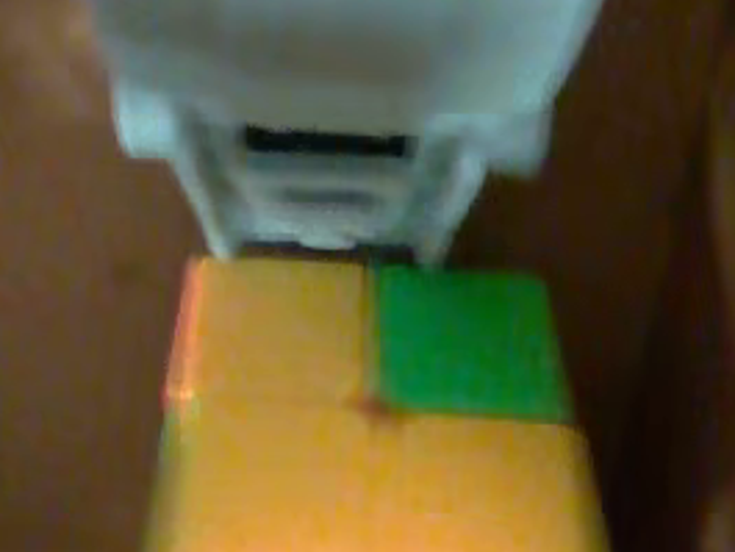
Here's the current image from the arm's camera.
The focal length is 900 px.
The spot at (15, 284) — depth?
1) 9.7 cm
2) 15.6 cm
2) 15.6 cm
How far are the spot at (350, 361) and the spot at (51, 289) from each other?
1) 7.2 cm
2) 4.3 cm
1) 7.2 cm
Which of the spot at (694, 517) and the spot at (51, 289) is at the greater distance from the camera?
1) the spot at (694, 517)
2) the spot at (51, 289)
2) the spot at (51, 289)
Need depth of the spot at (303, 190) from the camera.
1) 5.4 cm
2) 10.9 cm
2) 10.9 cm
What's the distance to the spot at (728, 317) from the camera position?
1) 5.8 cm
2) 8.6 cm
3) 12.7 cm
3) 12.7 cm
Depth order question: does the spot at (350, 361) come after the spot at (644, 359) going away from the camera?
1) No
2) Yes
1) No
